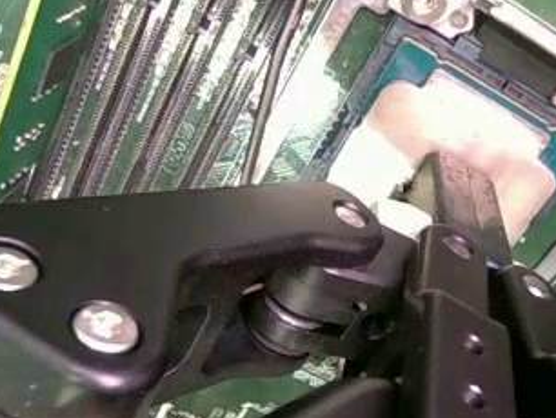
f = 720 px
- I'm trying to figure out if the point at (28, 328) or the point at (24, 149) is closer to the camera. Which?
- The point at (28, 328)
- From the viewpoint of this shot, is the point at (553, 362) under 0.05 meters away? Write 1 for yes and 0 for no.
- 0
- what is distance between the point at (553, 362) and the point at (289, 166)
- 0.081 meters
